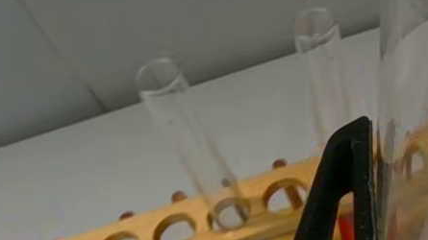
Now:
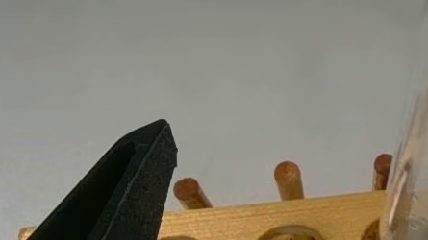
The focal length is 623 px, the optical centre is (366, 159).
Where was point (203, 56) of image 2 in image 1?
[151, 163]
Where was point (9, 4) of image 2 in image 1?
[28, 162]
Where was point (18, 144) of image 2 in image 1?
out of view
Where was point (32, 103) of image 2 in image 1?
[49, 216]
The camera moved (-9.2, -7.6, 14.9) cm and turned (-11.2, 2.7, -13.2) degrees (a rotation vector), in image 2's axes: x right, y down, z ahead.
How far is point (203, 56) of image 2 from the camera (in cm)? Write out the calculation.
Match in image 1: (151, 163)
Lens distortion: small
Corrected for the turn = (151, 163) rotated by (11.2, -2.7, 13.2) degrees = (131, -16)
Shift in x = 131 - 203 = -72 px
Pixels from centre = 131 - 366 = -235 px
Depth = (focal length × move right - pixels from centre × move ahead) / shift = (623 × (-9.2) - (-235) × 14.9) / (-72) = (-5731.6 - (-3501.5)) / (-72) = -2230.1 / (-72) = 31.0 cm
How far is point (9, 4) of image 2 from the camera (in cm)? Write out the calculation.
Match in image 1: (28, 162)
Lens distortion: small
Corrected for the turn = (28, 162) rotated by (11.2, -2.7, 13.2) degrees = (1, -48)
Shift in y = -48 - 4 = -52 px
Pixels from centre = -48 - 159 = -207 px
Depth = (focal length × move down - pixels from centre × move ahead) / shift = (623 × (-7.6) - (-207) × 14.9) / (-52) = (-4734.8 - (-3084.3)) / (-52) = -1650.5 / (-52) = 31.7 cm
